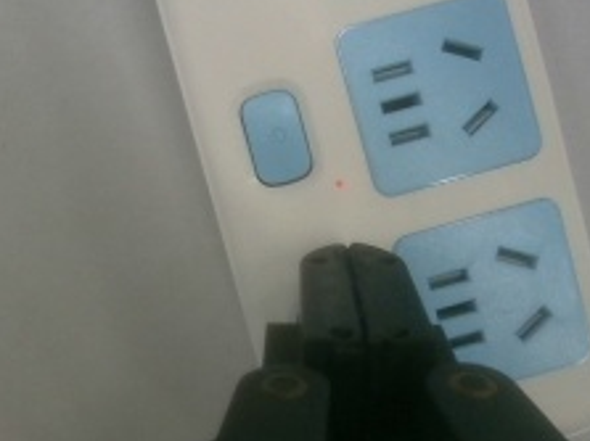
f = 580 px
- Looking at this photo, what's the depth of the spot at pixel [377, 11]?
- 11.4cm
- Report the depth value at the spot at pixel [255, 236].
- 11.3cm
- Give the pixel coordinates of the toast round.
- I can't answer that: there isn't a toast round in the photo.
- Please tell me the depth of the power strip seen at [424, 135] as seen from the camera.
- 11.3cm
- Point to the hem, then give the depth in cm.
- I don't see any hem in this image.
